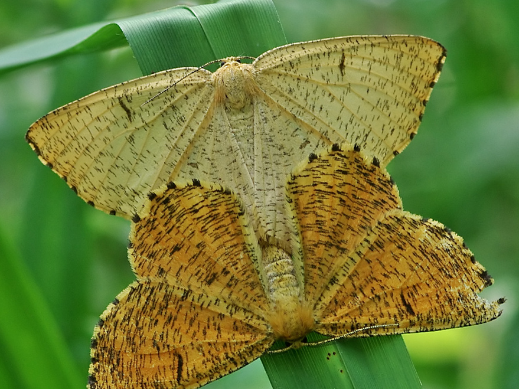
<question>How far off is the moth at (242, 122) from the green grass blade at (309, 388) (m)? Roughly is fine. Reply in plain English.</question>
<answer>That's roughly 0.03 meters.</answer>
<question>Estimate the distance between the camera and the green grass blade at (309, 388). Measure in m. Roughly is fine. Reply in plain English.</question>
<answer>The camera is 0.09 meters from the green grass blade at (309, 388).</answer>
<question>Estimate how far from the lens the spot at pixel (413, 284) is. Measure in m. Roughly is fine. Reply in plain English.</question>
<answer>That's 0.10 meters.</answer>
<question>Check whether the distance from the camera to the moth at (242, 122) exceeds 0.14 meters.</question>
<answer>No</answer>
